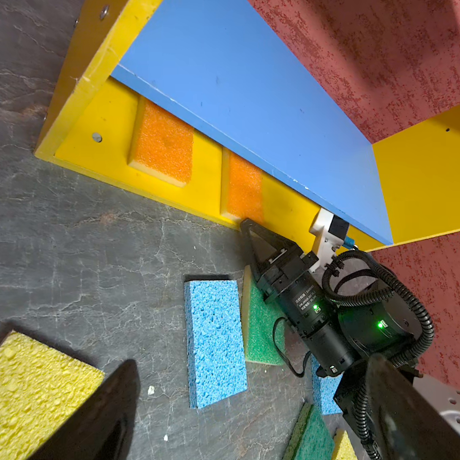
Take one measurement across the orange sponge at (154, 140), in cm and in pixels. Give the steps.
Actual span ≈ 7.0 cm
Edges: (133, 136), (192, 147)
Span in the image = √((192 - 133)² + (147 - 136)²) = 60 px
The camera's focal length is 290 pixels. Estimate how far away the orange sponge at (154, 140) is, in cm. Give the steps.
Distance from the camera = focal length · actual span / span in the image = 290 · 7.0 / 60 = 33.8 cm
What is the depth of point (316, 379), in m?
0.456
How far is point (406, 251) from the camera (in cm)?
81.3
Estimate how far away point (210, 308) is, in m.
0.334
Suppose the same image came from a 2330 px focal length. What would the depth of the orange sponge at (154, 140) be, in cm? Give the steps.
Distance from the camera = focal length · actual span / span in the image = 2330 · 7.0 / 60 = 271.8 cm
